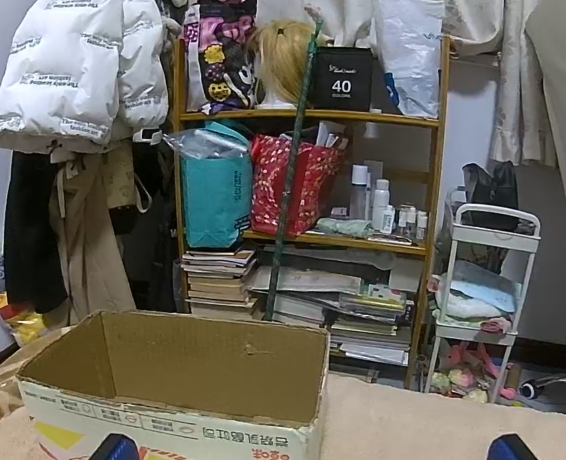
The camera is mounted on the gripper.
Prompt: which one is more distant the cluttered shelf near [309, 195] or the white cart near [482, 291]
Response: The cluttered shelf

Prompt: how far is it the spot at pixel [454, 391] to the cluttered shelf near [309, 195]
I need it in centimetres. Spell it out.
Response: Sixty-four centimetres

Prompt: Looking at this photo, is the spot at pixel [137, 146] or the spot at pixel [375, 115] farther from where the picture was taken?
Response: The spot at pixel [137, 146]

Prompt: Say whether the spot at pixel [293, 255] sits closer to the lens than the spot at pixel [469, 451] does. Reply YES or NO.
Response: NO

